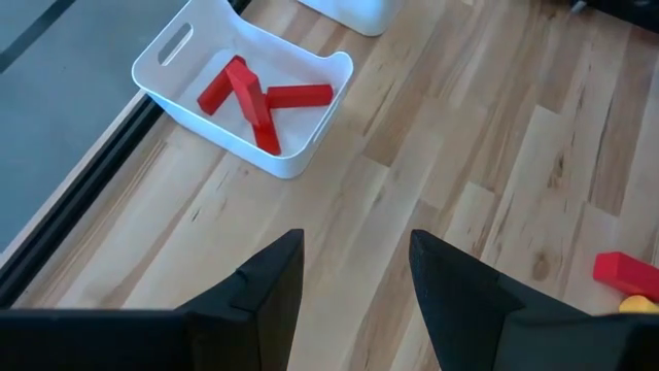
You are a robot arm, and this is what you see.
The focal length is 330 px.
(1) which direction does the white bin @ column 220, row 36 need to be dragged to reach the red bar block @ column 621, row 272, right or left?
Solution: right
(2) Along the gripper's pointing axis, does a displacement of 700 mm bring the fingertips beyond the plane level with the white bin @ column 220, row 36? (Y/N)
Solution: Y
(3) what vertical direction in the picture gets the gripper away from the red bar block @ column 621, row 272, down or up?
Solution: up
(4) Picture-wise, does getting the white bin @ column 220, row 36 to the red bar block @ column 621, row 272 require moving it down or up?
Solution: down
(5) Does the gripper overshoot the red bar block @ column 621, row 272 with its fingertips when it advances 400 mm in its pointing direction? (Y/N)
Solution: Y
